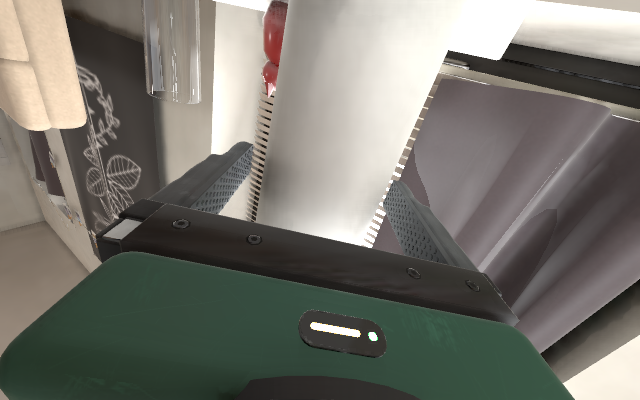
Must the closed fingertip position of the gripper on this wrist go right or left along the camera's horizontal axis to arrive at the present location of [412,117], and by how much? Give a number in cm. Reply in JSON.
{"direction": "right", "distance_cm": 4.7}

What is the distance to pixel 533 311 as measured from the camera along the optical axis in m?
0.39

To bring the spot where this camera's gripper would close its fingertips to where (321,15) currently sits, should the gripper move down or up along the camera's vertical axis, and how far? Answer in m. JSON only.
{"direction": "up", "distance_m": 0.058}

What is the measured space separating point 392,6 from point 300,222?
10.9 centimetres

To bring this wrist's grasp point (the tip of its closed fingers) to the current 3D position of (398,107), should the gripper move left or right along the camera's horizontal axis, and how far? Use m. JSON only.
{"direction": "right", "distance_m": 0.036}

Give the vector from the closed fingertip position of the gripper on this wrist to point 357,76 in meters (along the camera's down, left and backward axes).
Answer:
(-0.035, -0.015, 0.084)

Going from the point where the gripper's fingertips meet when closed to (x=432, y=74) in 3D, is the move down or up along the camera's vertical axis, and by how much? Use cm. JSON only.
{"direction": "up", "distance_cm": 4.2}

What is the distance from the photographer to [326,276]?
0.207 feet

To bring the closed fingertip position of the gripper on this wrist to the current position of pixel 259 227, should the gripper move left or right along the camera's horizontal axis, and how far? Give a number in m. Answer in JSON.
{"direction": "left", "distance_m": 0.021}

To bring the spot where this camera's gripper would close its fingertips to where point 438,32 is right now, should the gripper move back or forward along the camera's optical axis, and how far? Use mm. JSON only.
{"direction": "back", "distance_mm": 85}

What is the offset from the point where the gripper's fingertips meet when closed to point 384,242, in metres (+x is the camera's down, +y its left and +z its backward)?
(0.125, -0.159, -0.395)

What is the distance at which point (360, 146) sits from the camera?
117 mm

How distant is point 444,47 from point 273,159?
10.2cm

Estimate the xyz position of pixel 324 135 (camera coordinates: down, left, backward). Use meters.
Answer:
(-0.032, -0.002, -0.115)

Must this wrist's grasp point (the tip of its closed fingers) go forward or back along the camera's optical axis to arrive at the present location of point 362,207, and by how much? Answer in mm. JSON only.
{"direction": "back", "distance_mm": 44}

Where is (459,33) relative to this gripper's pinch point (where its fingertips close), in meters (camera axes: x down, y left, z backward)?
(-0.128, -0.121, -0.020)

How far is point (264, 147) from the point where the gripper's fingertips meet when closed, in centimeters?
66.2

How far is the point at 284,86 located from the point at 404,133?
68 millimetres

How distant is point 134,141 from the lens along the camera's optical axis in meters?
0.83

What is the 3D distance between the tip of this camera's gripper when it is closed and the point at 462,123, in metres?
0.35
